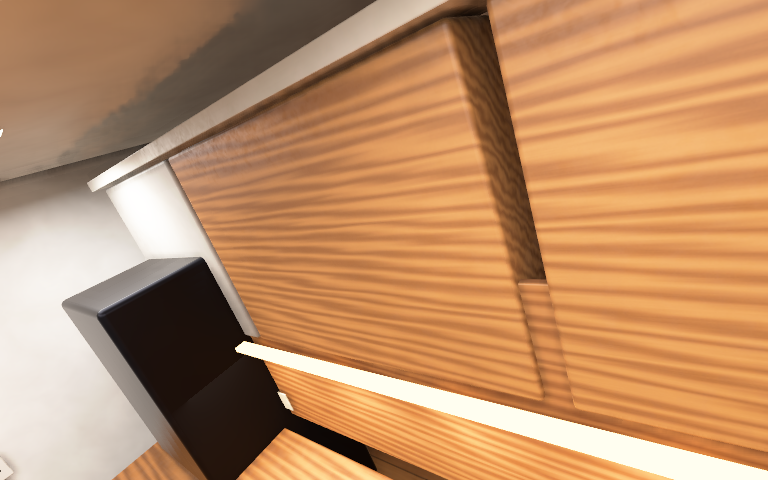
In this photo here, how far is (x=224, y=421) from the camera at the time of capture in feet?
6.084

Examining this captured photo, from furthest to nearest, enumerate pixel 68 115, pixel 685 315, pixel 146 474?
pixel 146 474
pixel 68 115
pixel 685 315

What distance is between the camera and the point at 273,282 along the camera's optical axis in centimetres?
152.5

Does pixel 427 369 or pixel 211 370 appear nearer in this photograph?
pixel 427 369

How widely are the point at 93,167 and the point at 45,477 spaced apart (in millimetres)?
2009

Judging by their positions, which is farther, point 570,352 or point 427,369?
point 427,369

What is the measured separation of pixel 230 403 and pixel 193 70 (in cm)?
154.8

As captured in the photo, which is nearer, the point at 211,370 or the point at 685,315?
the point at 685,315

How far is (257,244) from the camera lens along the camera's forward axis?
4.787 feet

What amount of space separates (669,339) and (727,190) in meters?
0.309

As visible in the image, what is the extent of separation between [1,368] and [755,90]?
11.115 feet

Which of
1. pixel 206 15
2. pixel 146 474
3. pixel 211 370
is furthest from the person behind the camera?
pixel 146 474

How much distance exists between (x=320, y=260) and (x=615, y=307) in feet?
2.817

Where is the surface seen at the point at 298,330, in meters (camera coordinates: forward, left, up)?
(1.591, 0.367, -0.388)

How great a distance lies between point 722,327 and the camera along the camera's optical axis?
0.655 metres

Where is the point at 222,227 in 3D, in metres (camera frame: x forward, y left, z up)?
(1.563, 0.681, 0.053)

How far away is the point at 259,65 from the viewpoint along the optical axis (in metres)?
1.693

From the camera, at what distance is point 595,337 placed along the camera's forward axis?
0.805m

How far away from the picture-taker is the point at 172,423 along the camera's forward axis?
5.523ft

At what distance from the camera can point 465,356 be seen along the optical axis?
1067 mm

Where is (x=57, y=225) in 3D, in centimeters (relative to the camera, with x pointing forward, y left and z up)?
(242.1, 213.2, 9.5)

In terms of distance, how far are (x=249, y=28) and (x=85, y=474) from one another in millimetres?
3012

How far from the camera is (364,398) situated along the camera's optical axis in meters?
1.570
